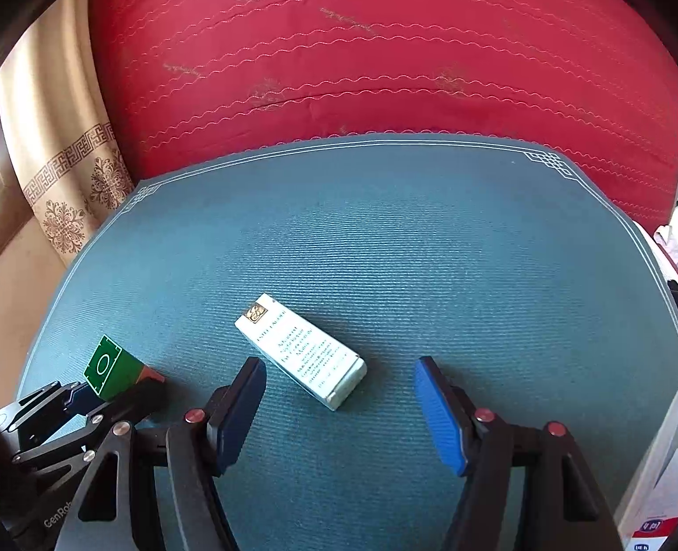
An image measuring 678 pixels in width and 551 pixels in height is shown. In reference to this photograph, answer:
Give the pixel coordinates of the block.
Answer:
[108,366]

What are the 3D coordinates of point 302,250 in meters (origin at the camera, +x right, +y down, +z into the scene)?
(-0.026, -0.018, 0.195)

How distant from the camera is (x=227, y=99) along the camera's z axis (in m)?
0.382

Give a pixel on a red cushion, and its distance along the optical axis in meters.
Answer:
[366,68], 0.344 meters

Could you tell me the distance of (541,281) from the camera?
0.480 feet

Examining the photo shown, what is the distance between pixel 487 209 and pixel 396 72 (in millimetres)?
308

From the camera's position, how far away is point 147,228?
0.903 feet

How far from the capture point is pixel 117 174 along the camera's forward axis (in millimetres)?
394

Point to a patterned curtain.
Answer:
[65,174]

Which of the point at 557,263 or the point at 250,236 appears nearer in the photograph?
the point at 557,263

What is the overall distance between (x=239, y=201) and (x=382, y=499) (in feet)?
0.916

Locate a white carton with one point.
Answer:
(299, 349)

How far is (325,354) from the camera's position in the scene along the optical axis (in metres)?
0.110

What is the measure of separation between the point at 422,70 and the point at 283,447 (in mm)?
499

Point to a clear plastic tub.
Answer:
(657, 452)

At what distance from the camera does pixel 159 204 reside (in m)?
0.320

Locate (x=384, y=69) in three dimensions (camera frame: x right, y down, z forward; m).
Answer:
(0.073, -0.333, 0.342)

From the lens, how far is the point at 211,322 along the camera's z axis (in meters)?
0.161

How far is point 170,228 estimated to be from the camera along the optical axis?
0.853 ft

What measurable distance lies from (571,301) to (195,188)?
425 mm

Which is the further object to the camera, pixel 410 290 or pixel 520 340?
pixel 410 290

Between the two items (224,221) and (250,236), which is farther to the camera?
(224,221)
